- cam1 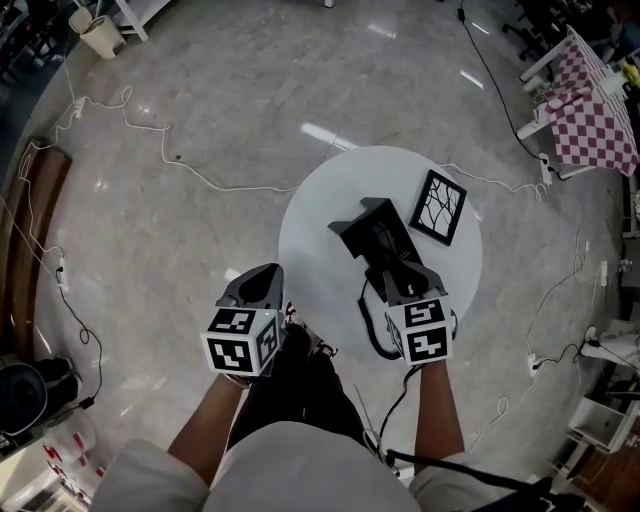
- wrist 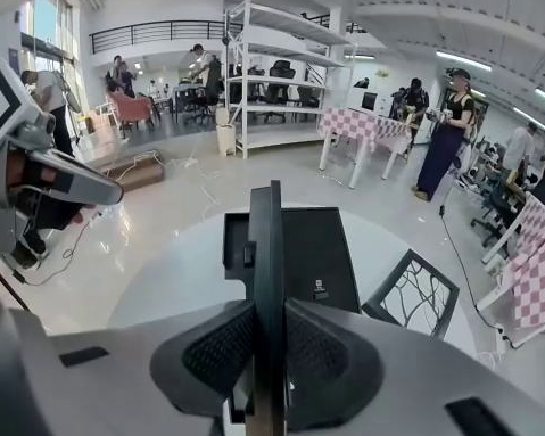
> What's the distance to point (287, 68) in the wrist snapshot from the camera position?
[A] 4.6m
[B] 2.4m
B
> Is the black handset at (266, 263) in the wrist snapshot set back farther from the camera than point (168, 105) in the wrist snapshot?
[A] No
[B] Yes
A
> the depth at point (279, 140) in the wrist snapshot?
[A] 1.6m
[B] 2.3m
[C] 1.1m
B
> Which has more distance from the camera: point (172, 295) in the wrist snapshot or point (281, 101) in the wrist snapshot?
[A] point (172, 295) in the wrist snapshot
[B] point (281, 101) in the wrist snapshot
B
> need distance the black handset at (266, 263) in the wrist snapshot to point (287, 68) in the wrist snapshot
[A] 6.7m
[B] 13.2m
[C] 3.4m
C
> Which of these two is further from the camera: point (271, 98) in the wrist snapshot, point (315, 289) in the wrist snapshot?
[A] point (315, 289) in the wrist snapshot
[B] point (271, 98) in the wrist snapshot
B
